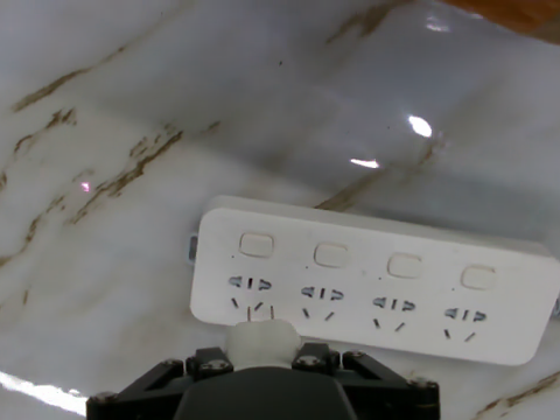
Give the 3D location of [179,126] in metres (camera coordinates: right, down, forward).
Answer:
(-0.057, -0.047, 0.298)

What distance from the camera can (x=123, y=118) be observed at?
0.296m

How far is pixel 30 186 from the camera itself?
0.309m

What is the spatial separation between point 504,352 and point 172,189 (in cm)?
22.2

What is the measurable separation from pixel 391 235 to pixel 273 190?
0.073 m

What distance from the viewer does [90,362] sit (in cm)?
35.2

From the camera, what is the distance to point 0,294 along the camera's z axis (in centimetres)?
33.3

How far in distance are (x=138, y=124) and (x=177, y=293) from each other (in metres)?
0.110

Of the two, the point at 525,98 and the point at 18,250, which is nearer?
the point at 525,98

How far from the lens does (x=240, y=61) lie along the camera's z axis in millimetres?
287

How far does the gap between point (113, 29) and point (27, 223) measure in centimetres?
12.8

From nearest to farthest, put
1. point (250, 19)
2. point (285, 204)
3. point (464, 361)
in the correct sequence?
point (250, 19), point (285, 204), point (464, 361)

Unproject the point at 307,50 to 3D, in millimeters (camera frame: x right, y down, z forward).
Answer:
(15, -86, 285)

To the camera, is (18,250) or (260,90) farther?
(18,250)

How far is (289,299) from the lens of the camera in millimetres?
305

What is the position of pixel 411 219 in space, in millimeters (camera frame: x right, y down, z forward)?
(79, 6, 321)

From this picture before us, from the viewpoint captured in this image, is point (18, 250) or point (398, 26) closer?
point (398, 26)

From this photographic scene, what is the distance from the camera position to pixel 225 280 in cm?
30.0

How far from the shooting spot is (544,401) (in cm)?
36.9

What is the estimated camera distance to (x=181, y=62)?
286 millimetres

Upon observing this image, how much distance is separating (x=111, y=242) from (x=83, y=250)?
0.061 feet

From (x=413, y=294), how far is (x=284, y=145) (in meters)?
0.114

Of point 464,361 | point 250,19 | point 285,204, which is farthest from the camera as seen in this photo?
point 464,361
